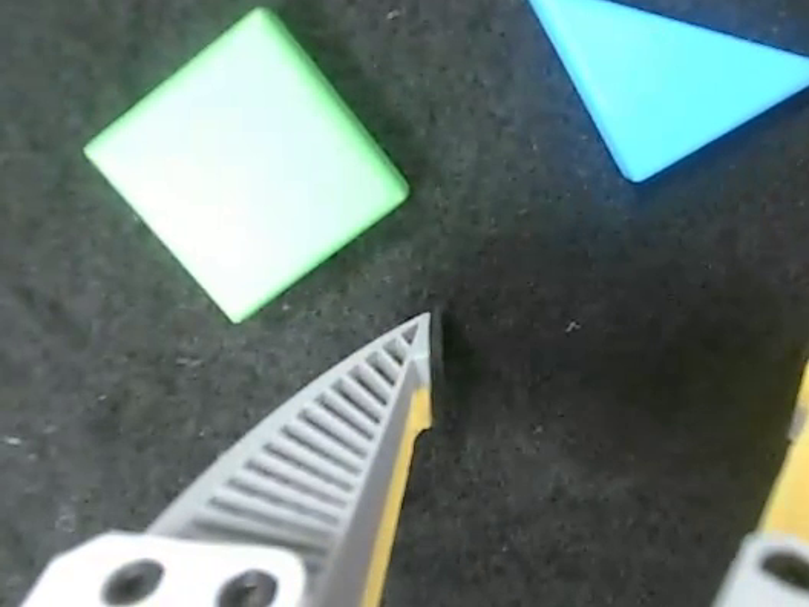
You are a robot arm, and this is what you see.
- If this image were projected onto a thin screen and watched from behind the screen, would the green square at 247,163 appear to the left or right of the light blue triangle at 667,86?
- Right
- From the camera's view, a person staring at the green square at 247,163 hears 'look at the light blue triangle at 667,86'. Which way do they turn, right or left?
- Right
